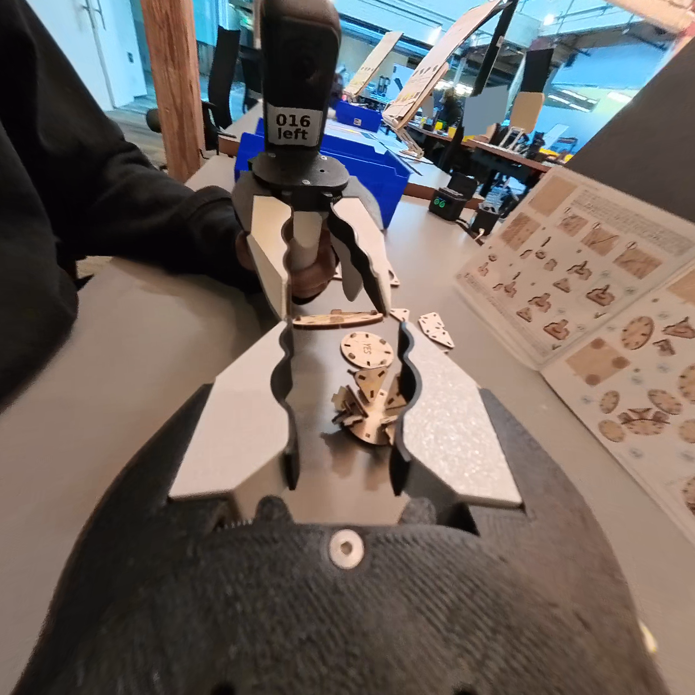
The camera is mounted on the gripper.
* **point (93, 467) depth:** 16.3cm.
* **point (293, 470) depth:** 7.8cm.
* **point (484, 341) depth:** 34.7cm.
* **point (583, 204) depth:** 31.1cm.
